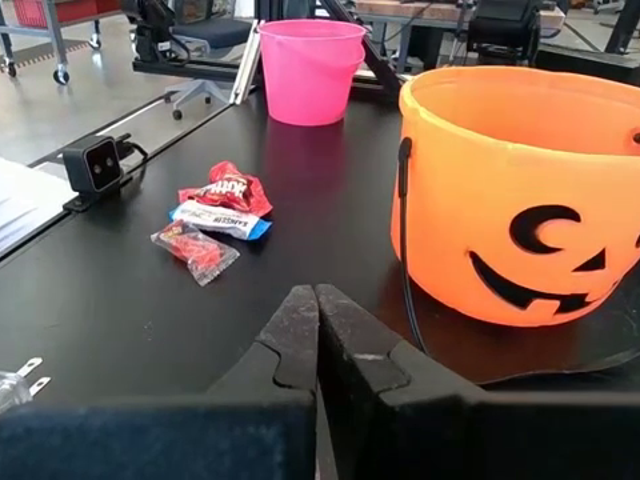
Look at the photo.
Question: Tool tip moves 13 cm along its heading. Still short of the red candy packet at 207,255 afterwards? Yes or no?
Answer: Yes

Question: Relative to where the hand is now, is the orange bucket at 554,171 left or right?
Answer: The answer is right.

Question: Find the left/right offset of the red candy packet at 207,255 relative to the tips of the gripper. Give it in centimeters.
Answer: 5.8 cm to the left, more or less.

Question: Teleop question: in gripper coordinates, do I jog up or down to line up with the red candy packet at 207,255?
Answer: The gripper should go down.

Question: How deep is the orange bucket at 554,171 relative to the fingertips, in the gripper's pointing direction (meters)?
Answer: 0.108 m ahead.

